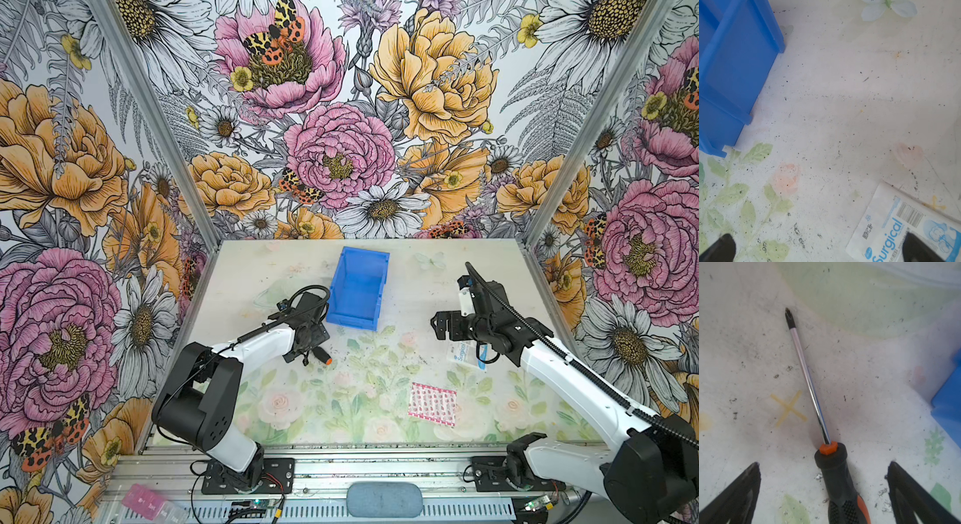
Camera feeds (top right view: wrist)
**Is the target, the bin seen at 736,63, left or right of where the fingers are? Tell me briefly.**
left

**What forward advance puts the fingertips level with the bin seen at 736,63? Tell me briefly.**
About 19.5 cm, forward only.

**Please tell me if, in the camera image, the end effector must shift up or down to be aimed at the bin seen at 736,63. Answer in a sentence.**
The answer is up.

